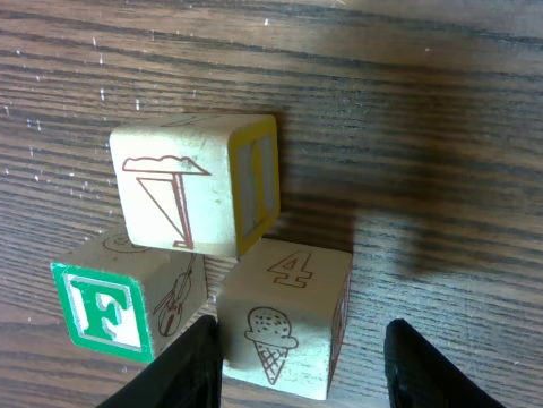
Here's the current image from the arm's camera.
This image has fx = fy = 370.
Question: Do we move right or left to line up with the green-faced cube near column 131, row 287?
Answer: left

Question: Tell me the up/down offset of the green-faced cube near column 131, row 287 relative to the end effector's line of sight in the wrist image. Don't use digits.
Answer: one centimetre up

